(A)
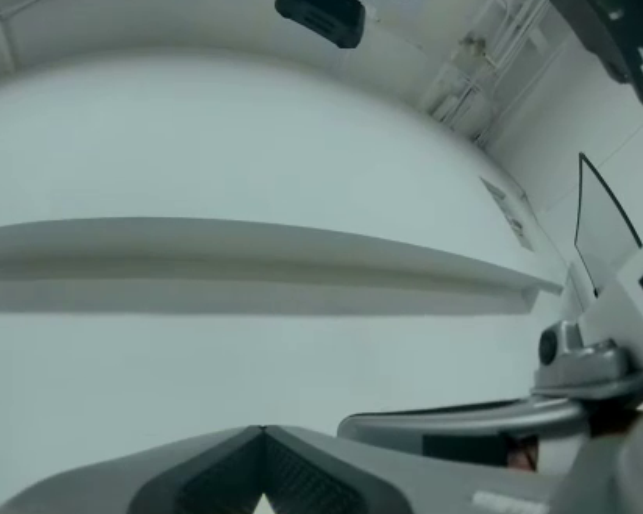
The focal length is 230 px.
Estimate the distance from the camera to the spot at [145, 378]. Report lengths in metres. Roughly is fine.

0.34 m

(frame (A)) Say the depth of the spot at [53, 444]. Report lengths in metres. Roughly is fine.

0.17 m

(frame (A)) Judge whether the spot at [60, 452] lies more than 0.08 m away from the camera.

yes

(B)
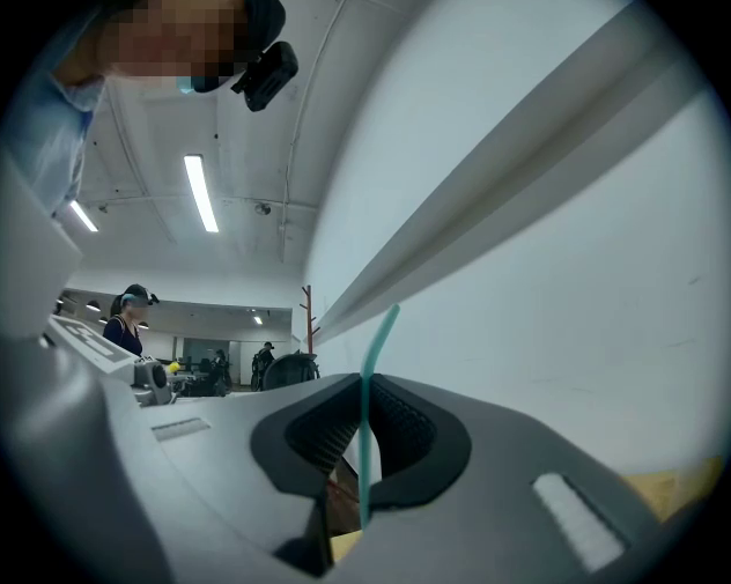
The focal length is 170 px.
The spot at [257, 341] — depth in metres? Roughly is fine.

5.38 m

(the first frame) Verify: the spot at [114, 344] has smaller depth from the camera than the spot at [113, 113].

yes

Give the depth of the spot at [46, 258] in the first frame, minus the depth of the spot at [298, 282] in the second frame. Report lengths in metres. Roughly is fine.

-2.99 m

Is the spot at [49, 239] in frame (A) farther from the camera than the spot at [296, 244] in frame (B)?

no

